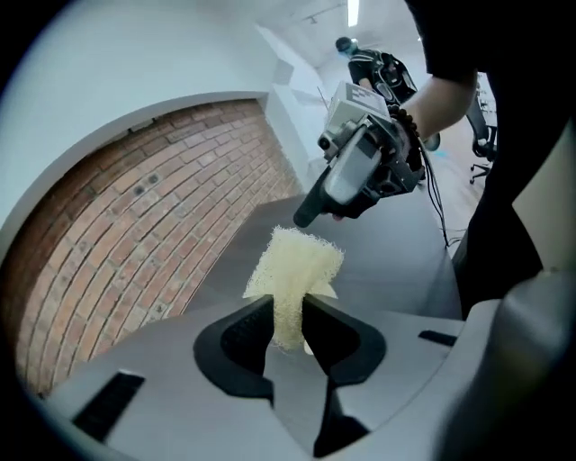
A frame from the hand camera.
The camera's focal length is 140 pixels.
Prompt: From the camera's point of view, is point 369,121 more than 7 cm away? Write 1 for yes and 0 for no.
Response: 1

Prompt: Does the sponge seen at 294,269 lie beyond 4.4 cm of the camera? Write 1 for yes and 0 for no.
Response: 1

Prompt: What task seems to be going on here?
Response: The gripper seems to be picking up or holding a pale yellow, sponge-like object.

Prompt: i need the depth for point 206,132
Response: Around 58.9 cm.

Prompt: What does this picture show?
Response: A black two-fingered gripper is at a pale yellow, porous object over a grey surface, with a person's hand holding another device nearby.

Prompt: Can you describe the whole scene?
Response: A wide-angle view looks past black gripper jaws at a pale yellow, spongy object above a grey tabletop. A person in dark clothing reaches in from the right with a handheld device that has cables attached. Behind them are a brick-patterned arch in a white wall, another person and an office chair.

